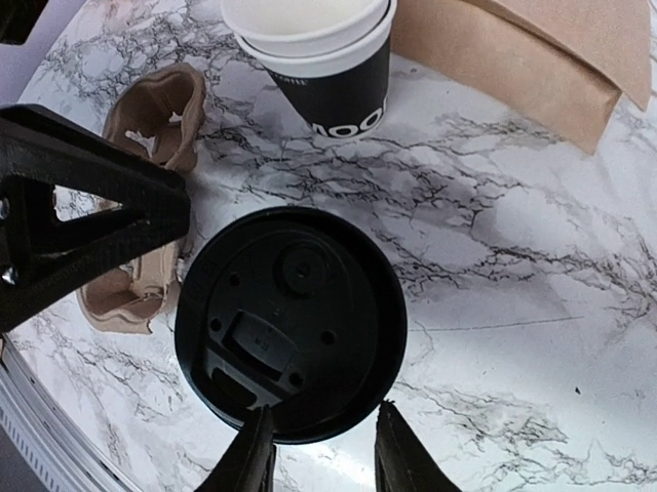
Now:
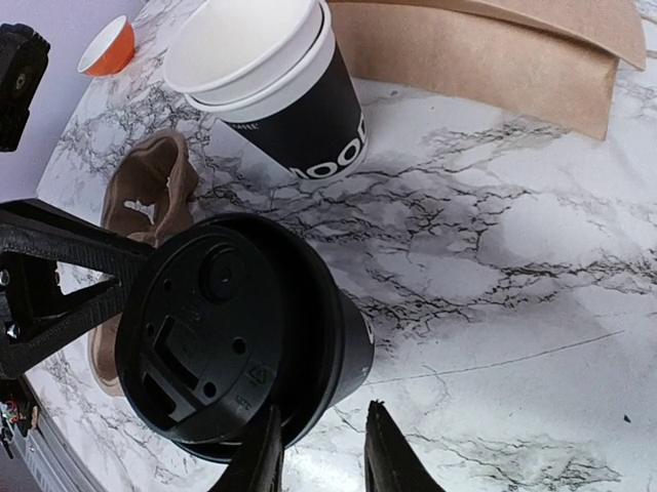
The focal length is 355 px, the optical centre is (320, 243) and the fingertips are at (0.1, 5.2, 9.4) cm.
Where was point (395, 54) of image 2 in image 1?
[422, 36]
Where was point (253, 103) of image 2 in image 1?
[311, 63]
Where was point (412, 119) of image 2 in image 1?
[427, 98]
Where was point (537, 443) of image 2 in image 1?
[503, 400]
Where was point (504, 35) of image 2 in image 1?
[528, 45]
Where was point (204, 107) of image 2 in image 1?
[259, 54]
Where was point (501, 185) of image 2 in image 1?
[499, 174]
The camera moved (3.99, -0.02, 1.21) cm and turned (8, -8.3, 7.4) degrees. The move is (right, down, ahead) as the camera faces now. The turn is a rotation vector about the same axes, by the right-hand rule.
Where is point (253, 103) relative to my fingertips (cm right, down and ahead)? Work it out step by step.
Match in image 1: (311, 63)
Lens distortion: large, but it mostly cancels out here
With the camera's turn undone = (311, 63) rotated by (-8, 8.3, -7.4) degrees = (343, 120)
Parallax in x = 343 - 253 = 90 px
Pixels from centre = 343 - 320 = 23 px
Depth = (focal length · move right - pixels from centre · move ahead) / parallax = (355 · 3.99 - 23 · 1.21) / 90 = (1416.45 - 27.83) / 90 = 1388.62 / 90 = 15.4 cm
Right of the camera ≈ -3.1 cm
Down from the camera ≈ -6.5 cm
Offset = (right, down, depth) - fingertips = (-3.1, -6.5, 15.4) - (0.1, 5.2, 9.4) = (-3.2, -11.7, 6.0) cm
Would the fingertips close on that exact spot? no
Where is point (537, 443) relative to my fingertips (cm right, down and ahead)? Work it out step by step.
Match in image 1: (503, 400)
Lens distortion: too large to triangulate
Depth by eye ≈ 14.6 cm
Right of the camera ≈ 11.8 cm
Down from the camera ≈ 10.9 cm
Offset = (right, down, depth) - fingertips = (11.8, 10.9, 14.6) - (0.1, 5.2, 9.4) = (11.7, 5.7, 5.2) cm
Would the fingertips close on that exact spot? no
